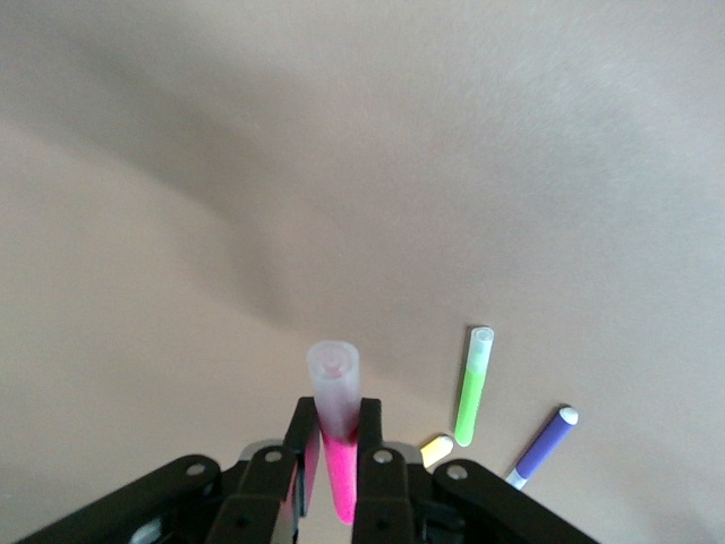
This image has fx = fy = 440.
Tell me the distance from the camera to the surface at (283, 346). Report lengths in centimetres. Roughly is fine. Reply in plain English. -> The surface at (283, 346) appears at a camera distance of 31 cm.
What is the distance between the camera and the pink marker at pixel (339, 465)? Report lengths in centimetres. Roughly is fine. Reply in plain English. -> The distance from the camera to the pink marker at pixel (339, 465) is 16 cm.
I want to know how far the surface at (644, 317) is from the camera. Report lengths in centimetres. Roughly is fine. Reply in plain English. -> Along the camera's viewing axis, the surface at (644, 317) is 30 cm out.
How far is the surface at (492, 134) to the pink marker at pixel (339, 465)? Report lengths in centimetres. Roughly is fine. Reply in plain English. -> The 3D distance between the surface at (492, 134) and the pink marker at pixel (339, 465) comes to 17 cm.
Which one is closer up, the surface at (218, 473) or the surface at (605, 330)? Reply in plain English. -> Measured from the camera, the closer of the surface at (218, 473) and the surface at (605, 330) is the surface at (218, 473).
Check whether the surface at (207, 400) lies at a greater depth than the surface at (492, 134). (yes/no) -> yes
